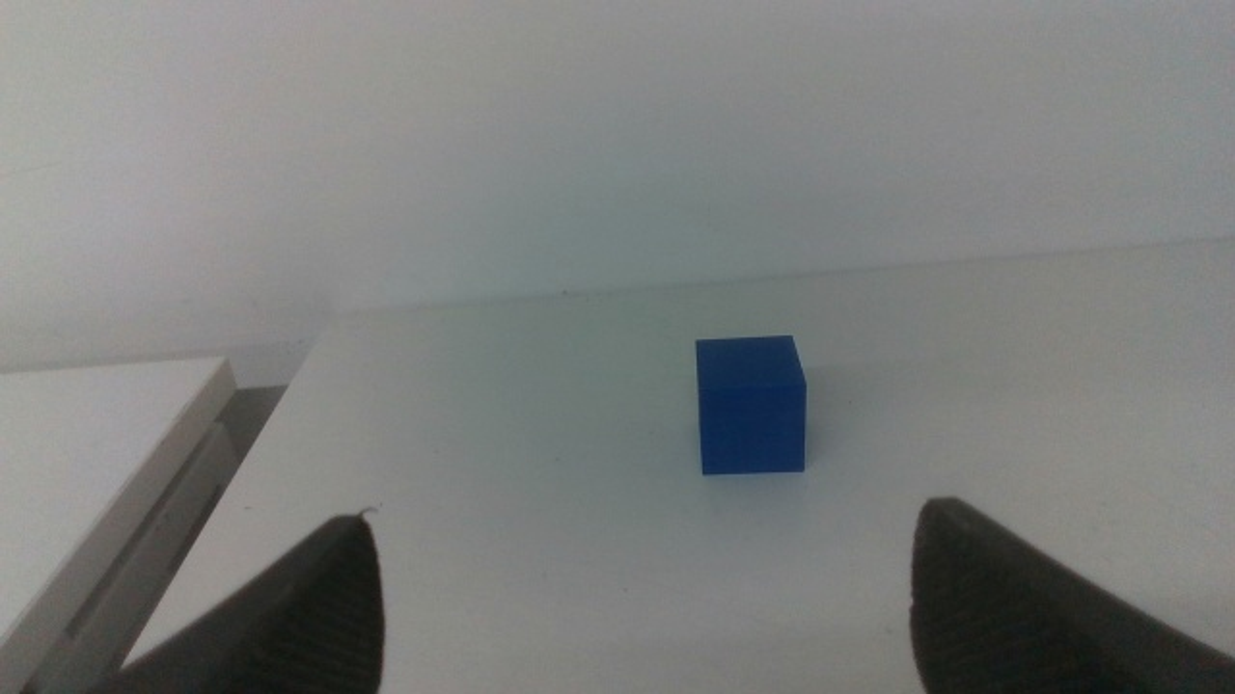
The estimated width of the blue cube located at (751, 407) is 4.9 cm.
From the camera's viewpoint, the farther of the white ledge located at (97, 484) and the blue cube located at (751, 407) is the white ledge.
